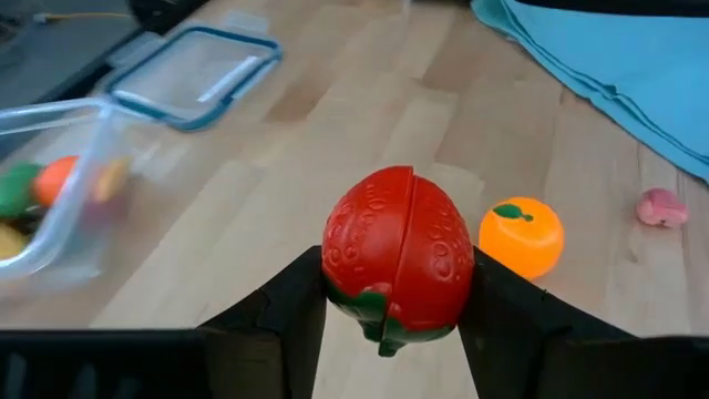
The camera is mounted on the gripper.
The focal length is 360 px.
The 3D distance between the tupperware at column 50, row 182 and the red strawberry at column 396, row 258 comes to 349 mm.
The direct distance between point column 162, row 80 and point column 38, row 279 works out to 260 mm.
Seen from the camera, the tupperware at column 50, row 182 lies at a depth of 300 mm.
